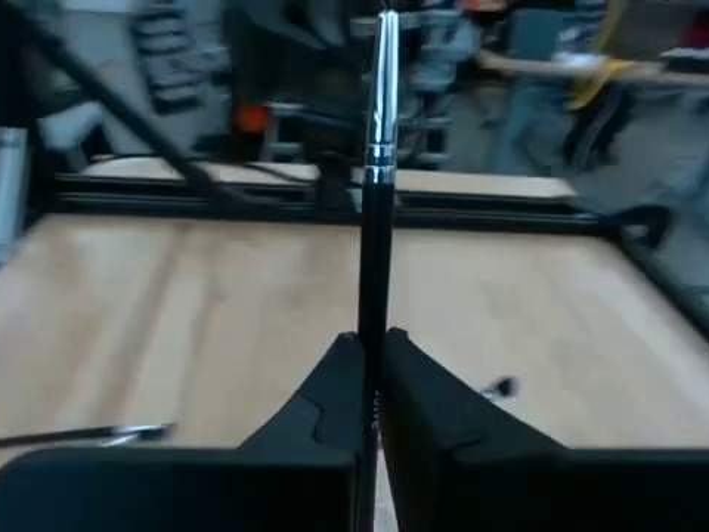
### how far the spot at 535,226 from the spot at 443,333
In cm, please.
24.9

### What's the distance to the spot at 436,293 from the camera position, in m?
0.506

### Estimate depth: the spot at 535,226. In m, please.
0.627

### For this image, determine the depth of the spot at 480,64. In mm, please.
1969

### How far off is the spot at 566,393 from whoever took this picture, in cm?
41.3

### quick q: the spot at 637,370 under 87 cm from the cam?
Yes.

